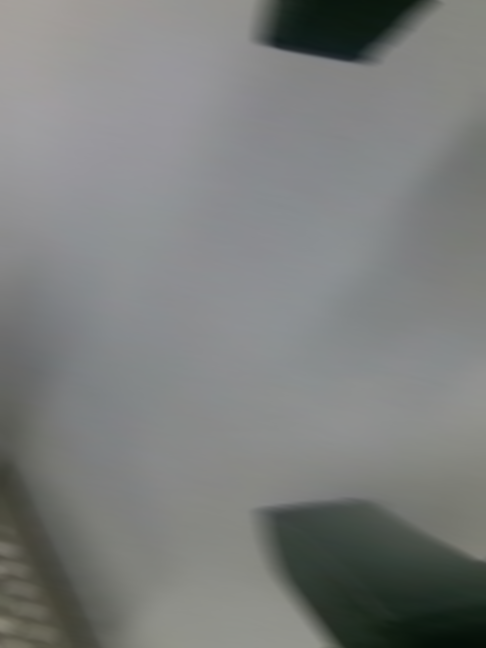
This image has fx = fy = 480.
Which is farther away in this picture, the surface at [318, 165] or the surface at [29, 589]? Between the surface at [318, 165] and the surface at [29, 589], the one lying at greater depth is the surface at [29, 589].
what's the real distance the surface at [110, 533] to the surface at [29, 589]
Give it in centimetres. The distance of the surface at [110, 533] from the surface at [29, 589] is about 9.0 centimeters.
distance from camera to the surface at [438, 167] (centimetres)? The surface at [438, 167] appears at a camera distance of 13.7 centimeters.
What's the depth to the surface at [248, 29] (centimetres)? From the look of it, the surface at [248, 29] is 17.2 centimeters from the camera.
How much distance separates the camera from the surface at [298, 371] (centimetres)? Relative to the camera, the surface at [298, 371] sits at a depth of 17.8 centimeters.
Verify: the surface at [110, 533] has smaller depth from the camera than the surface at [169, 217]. No.
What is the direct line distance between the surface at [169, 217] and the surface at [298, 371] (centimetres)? The surface at [169, 217] and the surface at [298, 371] sit about 9.0 centimeters from each other.
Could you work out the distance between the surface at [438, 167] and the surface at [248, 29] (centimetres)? A straight line from the surface at [438, 167] to the surface at [248, 29] would be 9.0 centimeters long.
